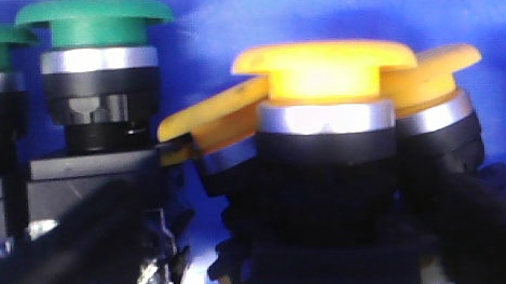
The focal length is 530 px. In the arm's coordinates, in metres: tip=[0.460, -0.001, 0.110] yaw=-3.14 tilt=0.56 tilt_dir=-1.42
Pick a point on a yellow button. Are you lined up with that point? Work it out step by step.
Yellow button: pixel (311, 72)
Spot straight below the gripper: (285, 245)
Error right in the image ≈ 0.005 m
Error up in the image ≈ 0.033 m
Image right, in the arm's axes = (cos(yaw), sin(yaw)) = (cos(-3.14), sin(-3.14)) = (-1.000, -0.002)
Image up, in the arm's axes = (-sin(yaw), cos(yaw)) = (0.002, -1.000)
Move = error right · image right + error up · image up = 0.005 · (-1.000, -0.002) + 0.033 · (0.002, -1.000) = (-0.005, -0.033) m
Goal = tip + move = (0.460, -0.001) + (-0.005, -0.033) = (0.455, -0.034) m
Length of the move = √((-0.005)² + (-0.033)²) = 0.033 m
Lined up (within 0.02 m)? 0.033 ≥ 0.02, so no
